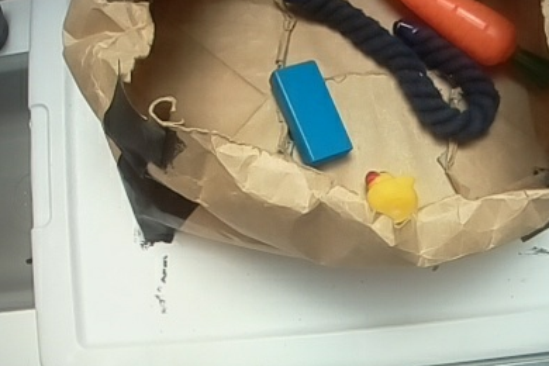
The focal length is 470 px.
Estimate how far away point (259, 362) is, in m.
0.294
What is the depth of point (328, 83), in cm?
30.0
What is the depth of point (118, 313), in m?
0.300
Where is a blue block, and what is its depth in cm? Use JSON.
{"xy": [308, 113], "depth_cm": 28.9}
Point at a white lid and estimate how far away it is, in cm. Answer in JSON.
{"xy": [348, 301], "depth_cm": 29.5}
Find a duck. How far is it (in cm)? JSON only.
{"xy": [390, 196], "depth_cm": 27.6}
